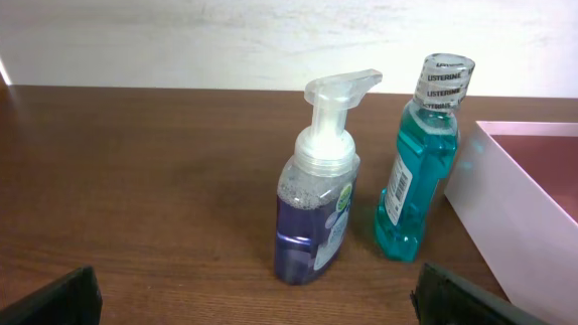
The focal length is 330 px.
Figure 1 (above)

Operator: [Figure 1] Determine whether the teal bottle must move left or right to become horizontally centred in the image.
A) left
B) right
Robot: A) left
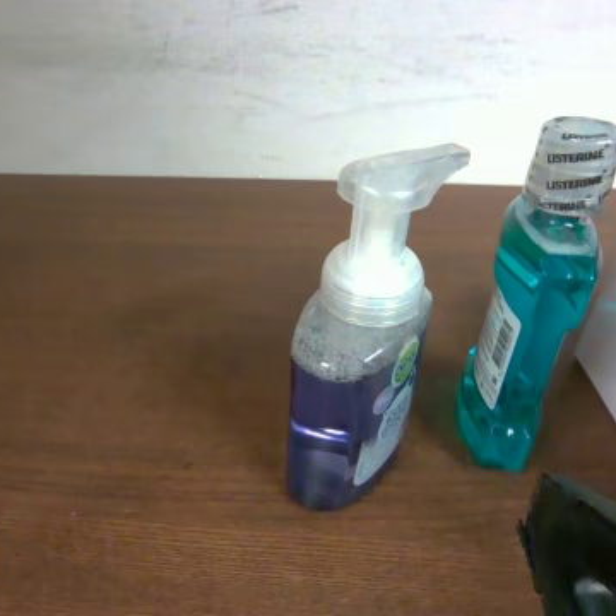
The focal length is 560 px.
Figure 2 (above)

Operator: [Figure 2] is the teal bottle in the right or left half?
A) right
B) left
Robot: A) right
